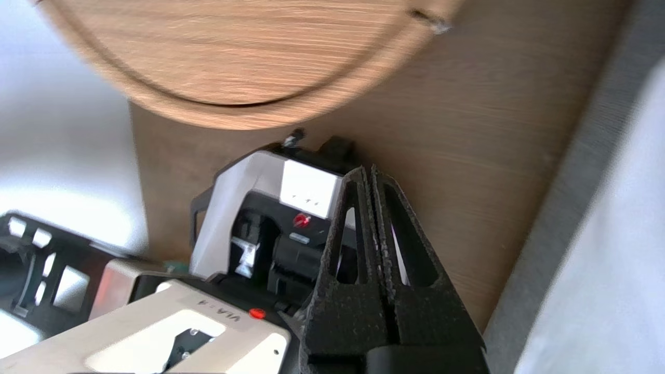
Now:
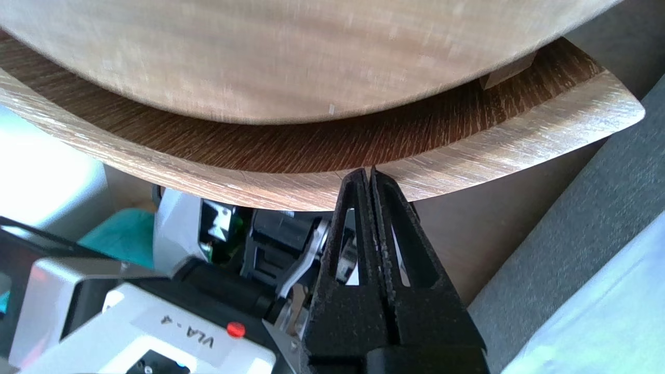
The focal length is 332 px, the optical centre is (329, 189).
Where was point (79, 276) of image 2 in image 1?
[138, 271]
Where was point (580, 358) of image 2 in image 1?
[566, 338]
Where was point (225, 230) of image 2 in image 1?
[250, 266]
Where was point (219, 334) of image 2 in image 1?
[243, 315]
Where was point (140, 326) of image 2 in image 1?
[183, 303]
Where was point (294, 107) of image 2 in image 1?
[281, 91]
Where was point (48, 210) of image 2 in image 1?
hidden
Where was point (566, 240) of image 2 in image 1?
[547, 242]
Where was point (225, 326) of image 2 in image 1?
[248, 310]
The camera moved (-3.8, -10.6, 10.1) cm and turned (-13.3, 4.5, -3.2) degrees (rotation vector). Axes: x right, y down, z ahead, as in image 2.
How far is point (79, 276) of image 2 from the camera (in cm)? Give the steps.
Same point in image 1: (138, 271)
Lens distortion: small
With the camera's turn undone = (138, 271) rotated by (13.3, -4.5, 3.2) degrees = (105, 183)
Shift in y = 183 - 276 = -93 px
Pixels from centre = 183 - 189 = -6 px
Depth = (focal length · move down - pixels from centre · move ahead) / shift = (332 · (-10.6) - (-6) · 10.1) / (-93) = (-3519.2 - (-60.6)) / (-93) = -3458.6 / (-93) = 37.2 cm
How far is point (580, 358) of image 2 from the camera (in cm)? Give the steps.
Same point in image 1: (566, 338)
Lens distortion: small
With the camera's turn undone = (566, 338) rotated by (13.3, -4.5, 3.2) degrees = (508, 259)
Shift in y = 259 - 358 = -99 px
Pixels from centre = 259 - 189 = 70 px
Depth = (focal length · move down - pixels from centre · move ahead) / shift = (332 · (-10.6) - 70 · 10.1) / (-99) = (-3519.2 - 707) / (-99) = -4226.2 / (-99) = 42.7 cm
